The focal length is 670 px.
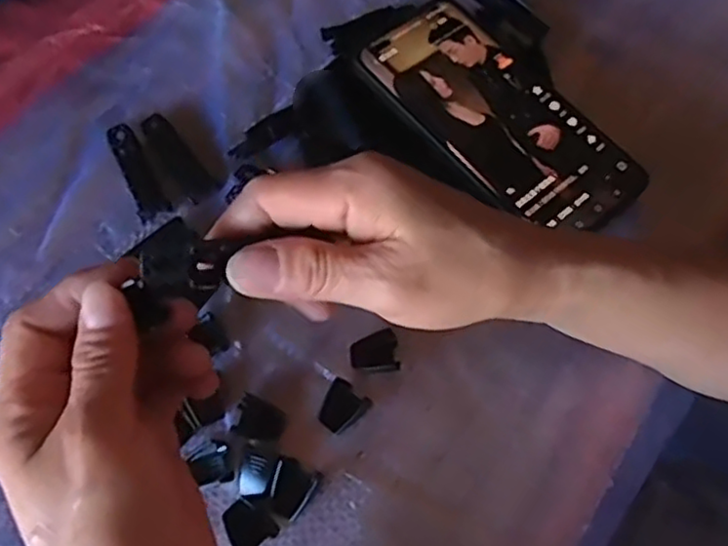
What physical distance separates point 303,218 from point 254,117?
176 millimetres

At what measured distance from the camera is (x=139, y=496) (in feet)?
0.671

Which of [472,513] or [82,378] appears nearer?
[82,378]

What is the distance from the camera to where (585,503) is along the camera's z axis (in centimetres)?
29.4

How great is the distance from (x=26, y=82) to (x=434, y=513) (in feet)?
1.117

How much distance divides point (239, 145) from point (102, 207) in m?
0.082

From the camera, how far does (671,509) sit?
38.4 cm

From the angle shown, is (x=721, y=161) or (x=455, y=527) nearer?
(x=455, y=527)

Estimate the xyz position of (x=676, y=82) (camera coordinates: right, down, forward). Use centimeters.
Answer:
(19.3, -11.8, 41.2)

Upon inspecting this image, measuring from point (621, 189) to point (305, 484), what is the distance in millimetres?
221

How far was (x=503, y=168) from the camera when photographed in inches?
13.88

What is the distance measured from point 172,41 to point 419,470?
0.992 feet

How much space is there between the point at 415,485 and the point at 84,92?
29.9cm

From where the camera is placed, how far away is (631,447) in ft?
1.005

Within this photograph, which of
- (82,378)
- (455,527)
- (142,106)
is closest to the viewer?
(82,378)

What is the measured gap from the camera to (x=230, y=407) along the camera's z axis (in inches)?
12.48

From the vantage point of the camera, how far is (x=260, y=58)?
41.2 centimetres

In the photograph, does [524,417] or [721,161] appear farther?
[721,161]

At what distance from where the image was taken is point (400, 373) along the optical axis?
1.060ft

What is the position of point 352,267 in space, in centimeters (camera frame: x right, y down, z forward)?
(-0.4, -0.2, 22.7)

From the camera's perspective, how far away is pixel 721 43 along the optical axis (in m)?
0.423

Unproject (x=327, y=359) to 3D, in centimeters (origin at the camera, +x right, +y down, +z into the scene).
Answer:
(-1.8, 4.2, 32.7)

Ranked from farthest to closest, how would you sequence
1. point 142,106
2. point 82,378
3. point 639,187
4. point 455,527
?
1. point 142,106
2. point 639,187
3. point 455,527
4. point 82,378
